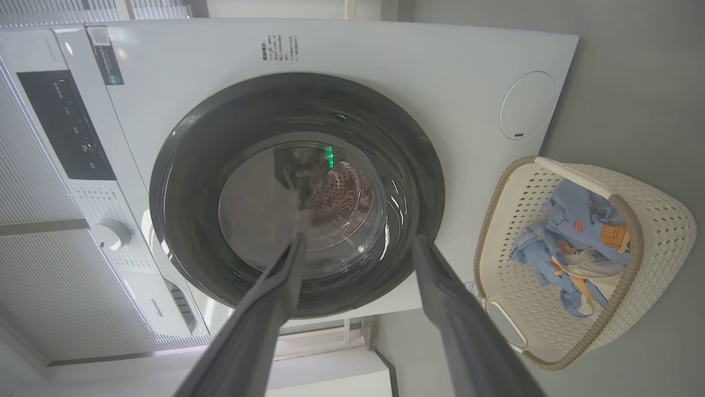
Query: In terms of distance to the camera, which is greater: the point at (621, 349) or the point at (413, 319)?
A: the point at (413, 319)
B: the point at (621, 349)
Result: A
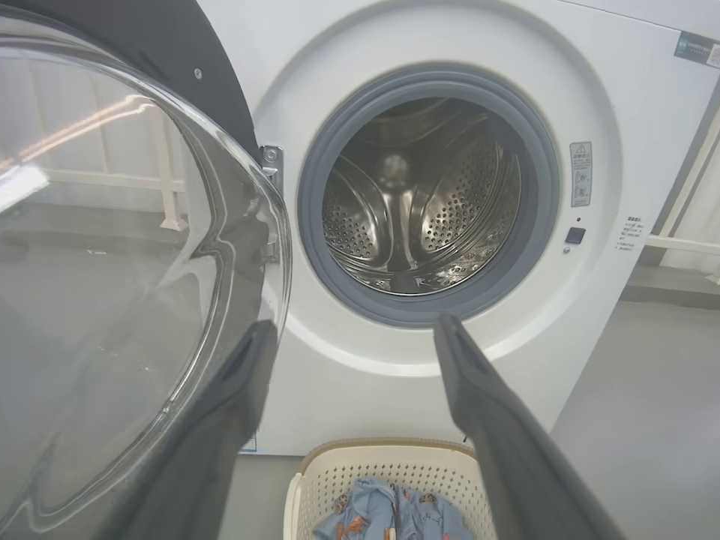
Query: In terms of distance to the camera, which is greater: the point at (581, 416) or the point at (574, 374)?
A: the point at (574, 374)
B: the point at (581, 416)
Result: B
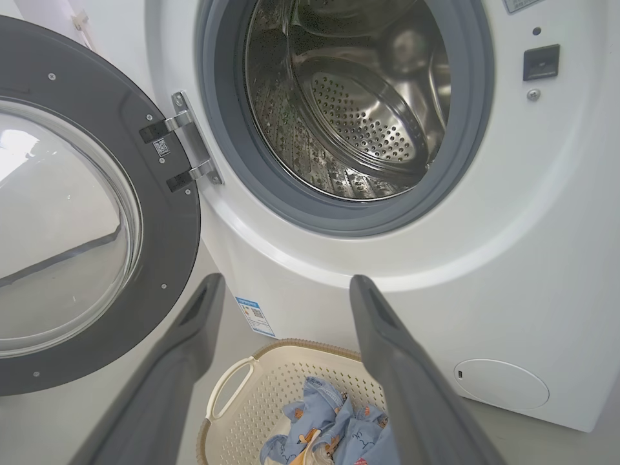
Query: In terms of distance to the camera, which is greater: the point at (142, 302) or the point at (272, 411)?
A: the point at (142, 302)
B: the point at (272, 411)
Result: B
